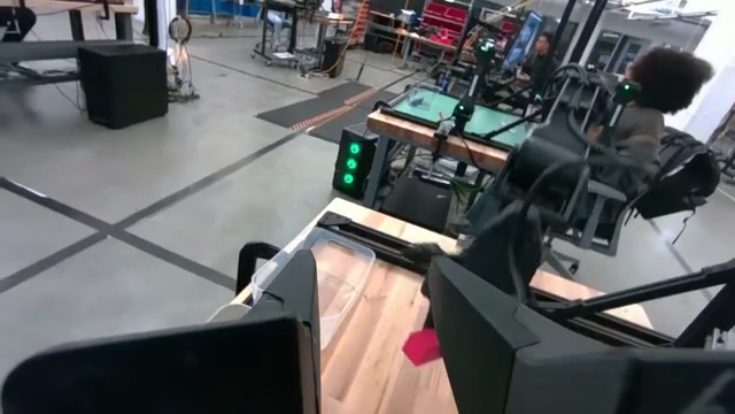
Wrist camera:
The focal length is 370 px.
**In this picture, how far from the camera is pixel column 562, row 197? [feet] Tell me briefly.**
About 1.2 ft.

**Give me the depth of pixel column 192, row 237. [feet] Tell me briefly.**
Roughly 6.8 ft from the viewpoint.

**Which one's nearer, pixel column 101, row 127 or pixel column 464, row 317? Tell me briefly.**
Pixel column 464, row 317, by the look of it.

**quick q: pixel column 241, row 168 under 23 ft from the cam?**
yes

